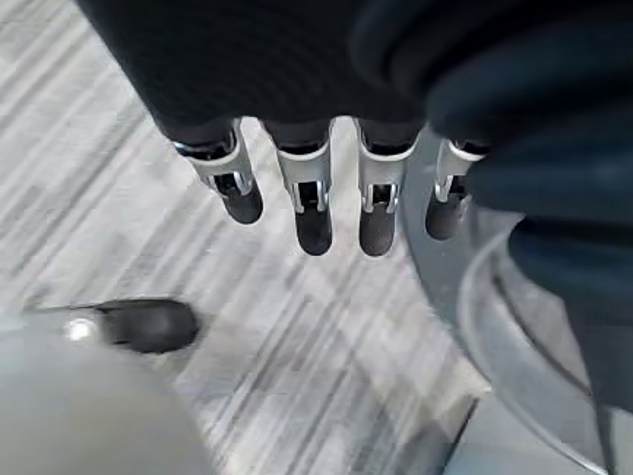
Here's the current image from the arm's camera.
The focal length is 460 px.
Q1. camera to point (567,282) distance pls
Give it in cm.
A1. roughly 6.1 centimeters

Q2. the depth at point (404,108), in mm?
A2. roughly 90 millimeters

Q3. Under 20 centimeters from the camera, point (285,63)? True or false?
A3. true

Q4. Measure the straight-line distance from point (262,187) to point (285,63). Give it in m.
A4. roughly 0.574 meters

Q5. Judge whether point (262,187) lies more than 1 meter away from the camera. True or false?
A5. false

